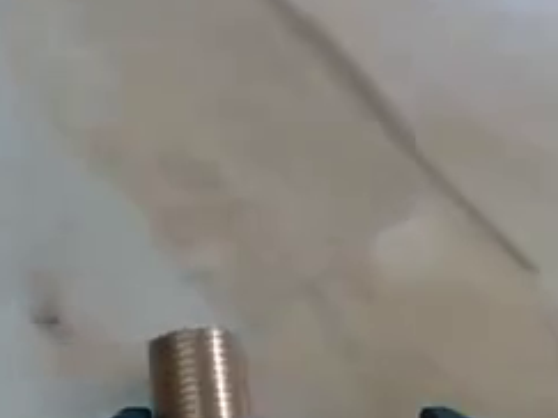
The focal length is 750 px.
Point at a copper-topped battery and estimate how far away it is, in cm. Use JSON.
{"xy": [198, 364], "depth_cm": 11.1}
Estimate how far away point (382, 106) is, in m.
0.13
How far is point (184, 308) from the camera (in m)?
0.12
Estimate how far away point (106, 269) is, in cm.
12.5
